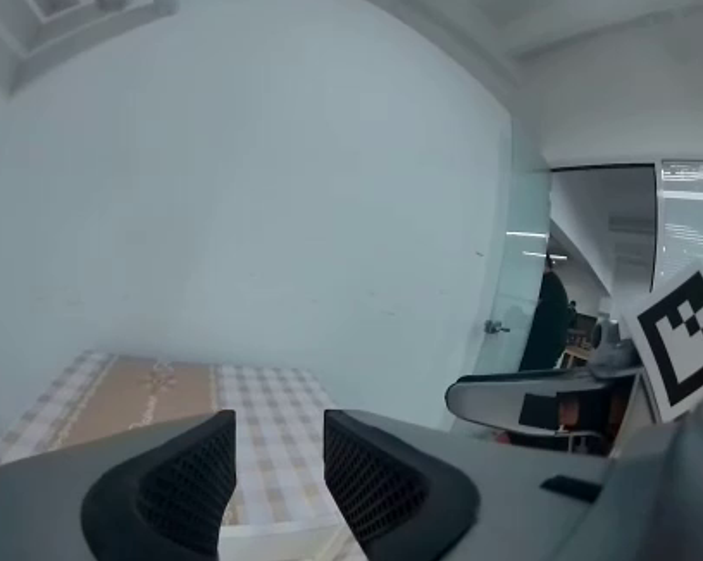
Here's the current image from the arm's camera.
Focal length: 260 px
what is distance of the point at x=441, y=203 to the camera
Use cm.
Somewhere near 135 centimetres.
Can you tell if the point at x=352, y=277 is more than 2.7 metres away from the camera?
Nope
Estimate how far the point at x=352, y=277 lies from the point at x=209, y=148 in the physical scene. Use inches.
Around 29 inches.
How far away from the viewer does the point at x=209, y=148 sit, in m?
Approximately 0.72 metres.
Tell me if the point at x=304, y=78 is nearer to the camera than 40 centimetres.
Nope
